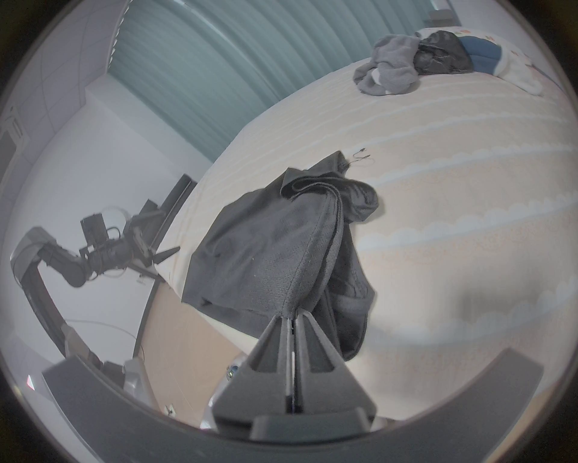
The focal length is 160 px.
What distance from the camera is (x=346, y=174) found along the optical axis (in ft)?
0.62

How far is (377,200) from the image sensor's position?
13.3cm

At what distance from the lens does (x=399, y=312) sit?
0.09 metres

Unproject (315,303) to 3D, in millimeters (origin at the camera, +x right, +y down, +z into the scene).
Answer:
(19, 51, 105)

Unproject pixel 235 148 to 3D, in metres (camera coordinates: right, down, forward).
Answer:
(-0.298, -0.469, 0.791)

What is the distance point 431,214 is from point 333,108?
14.74 inches

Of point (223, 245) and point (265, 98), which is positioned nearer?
point (223, 245)

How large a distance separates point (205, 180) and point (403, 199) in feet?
3.13

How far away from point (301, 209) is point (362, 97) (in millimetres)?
358

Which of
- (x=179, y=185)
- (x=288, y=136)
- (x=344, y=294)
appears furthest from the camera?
(x=179, y=185)

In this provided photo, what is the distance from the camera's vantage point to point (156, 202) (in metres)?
1.95

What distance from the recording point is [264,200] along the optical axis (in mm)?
217

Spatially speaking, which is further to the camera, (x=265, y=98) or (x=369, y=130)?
(x=265, y=98)

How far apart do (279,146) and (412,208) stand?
357 mm

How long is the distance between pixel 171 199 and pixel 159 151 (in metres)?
0.74

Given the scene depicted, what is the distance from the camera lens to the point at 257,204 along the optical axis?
22.0cm

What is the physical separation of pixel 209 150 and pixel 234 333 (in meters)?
2.67

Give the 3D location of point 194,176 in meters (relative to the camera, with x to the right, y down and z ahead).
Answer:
(-1.473, -0.877, 2.146)

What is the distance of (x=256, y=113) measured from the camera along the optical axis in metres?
1.47

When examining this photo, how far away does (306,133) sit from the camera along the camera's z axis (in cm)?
33.1

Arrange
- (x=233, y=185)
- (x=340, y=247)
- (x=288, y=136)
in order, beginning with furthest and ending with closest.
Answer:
(x=233, y=185), (x=288, y=136), (x=340, y=247)

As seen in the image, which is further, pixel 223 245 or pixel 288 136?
pixel 288 136

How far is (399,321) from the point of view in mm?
85
